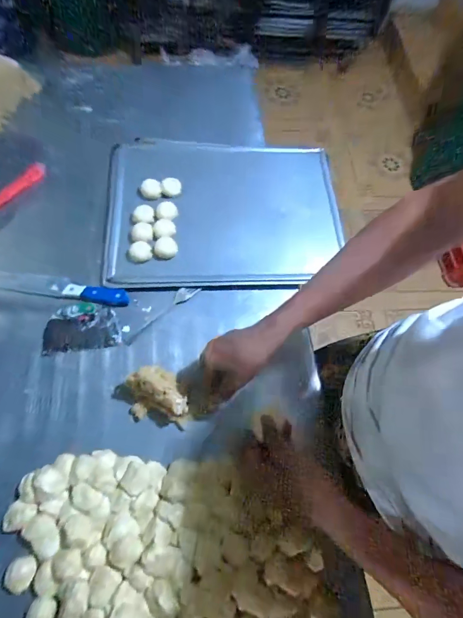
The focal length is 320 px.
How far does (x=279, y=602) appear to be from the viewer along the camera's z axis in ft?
1.316

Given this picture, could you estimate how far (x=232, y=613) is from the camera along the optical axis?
0.393 metres

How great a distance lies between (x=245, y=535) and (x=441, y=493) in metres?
0.257

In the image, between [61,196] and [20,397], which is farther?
[61,196]

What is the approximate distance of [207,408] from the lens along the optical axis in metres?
0.513

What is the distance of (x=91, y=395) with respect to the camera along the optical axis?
1.728 ft

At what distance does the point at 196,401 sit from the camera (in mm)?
513

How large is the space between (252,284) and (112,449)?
0.359 meters

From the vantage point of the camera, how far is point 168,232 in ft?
2.007

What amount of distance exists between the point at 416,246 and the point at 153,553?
48.8 centimetres

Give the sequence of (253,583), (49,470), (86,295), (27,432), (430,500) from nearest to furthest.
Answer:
1. (430,500)
2. (253,583)
3. (49,470)
4. (27,432)
5. (86,295)

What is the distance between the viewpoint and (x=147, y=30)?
0.690m

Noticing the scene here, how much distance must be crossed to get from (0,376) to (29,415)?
0.079 m

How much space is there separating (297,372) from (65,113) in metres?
0.762

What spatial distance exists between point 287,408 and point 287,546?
180mm

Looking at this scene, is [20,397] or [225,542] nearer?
[225,542]

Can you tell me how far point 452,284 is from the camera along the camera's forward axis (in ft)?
1.958

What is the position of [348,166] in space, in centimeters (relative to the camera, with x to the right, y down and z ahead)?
(60.8, -73.9, 168.1)

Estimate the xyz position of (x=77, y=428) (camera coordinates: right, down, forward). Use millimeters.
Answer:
(-242, 187, 507)

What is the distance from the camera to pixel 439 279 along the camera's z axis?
60.6 cm

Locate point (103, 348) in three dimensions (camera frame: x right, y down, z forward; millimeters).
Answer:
(-216, 68, 549)

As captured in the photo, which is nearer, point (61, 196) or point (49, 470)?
point (49, 470)

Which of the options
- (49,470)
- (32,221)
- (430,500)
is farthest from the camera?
(32,221)
